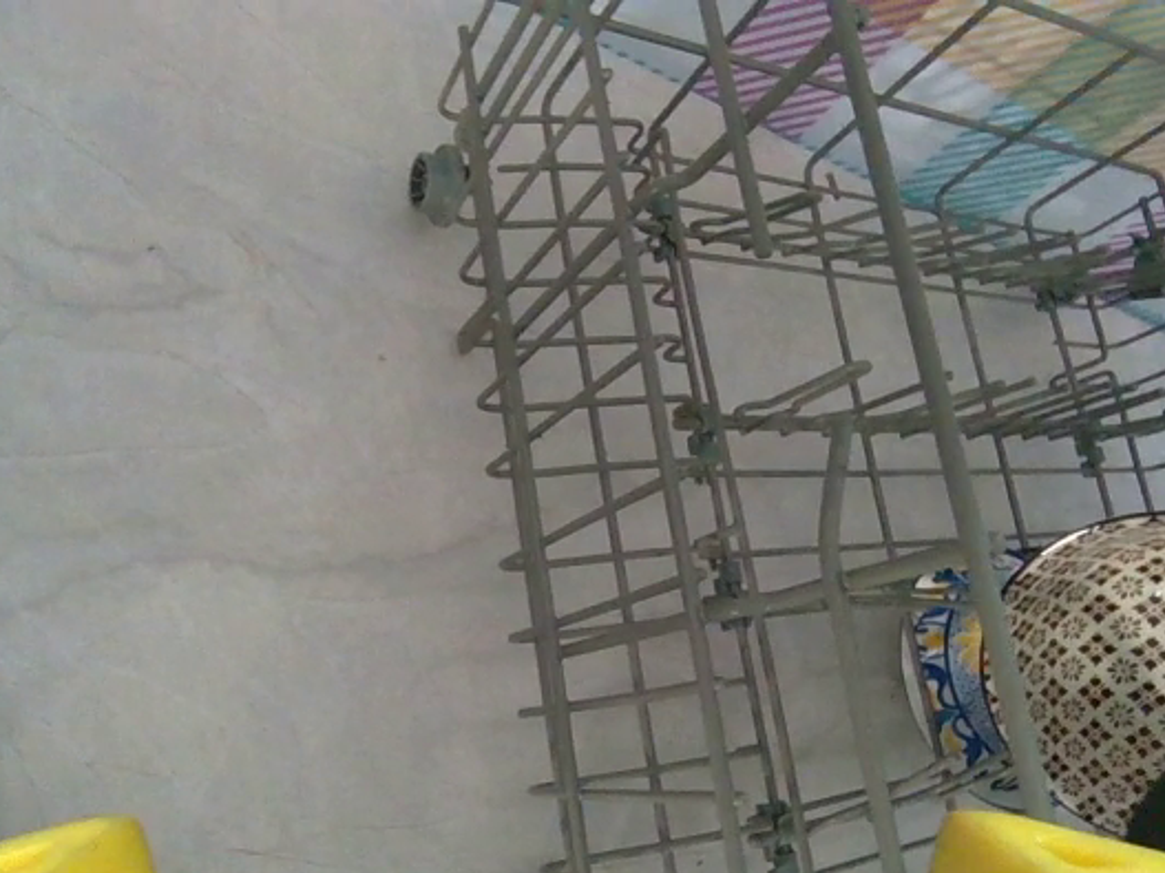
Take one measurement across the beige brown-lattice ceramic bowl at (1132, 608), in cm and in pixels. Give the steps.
Actual size ≈ 11.8 cm
Edges: (1128, 518), (1128, 823)
Apparent size = 823 - 518 = 305 px
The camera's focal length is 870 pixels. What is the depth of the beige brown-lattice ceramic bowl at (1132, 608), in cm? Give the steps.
Distance from the camera = focal length * actual size / apparent size = 870 * 11.8 / 305 = 33.7 cm
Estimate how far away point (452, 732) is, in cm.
35.7
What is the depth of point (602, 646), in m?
0.398
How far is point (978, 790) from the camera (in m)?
0.436
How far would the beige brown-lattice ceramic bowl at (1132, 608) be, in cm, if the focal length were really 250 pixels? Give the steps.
Distance from the camera = focal length * actual size / apparent size = 250 * 11.8 / 305 = 9.7 cm
